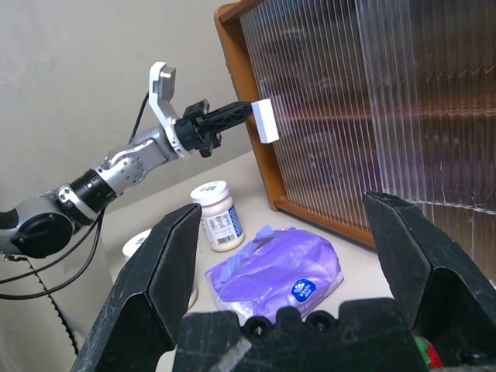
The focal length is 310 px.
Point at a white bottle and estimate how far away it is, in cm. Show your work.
Location: (221, 225)
Edges: (206, 184), (230, 249)
Size in the image = sqrt((230 - 206)**2 + (249 - 184)**2) = 69 px
Actual size ~ 10.4 cm
Distance from the camera = focal length * actual size / size in the image = 310 * 10.4 / 69 = 46.7 cm
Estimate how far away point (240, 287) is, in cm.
28.1
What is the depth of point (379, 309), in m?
0.057
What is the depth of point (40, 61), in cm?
87.6
